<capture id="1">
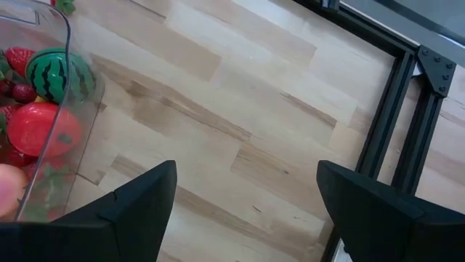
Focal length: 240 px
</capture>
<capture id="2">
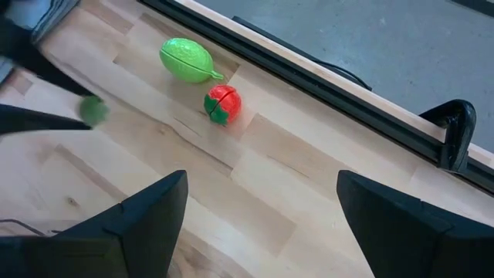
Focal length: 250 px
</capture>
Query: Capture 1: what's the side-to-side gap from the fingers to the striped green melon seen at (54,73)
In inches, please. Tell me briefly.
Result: That's 7.5 in to the left.
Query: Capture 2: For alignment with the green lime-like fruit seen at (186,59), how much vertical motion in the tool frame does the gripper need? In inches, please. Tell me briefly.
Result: Just 1.5 in up.
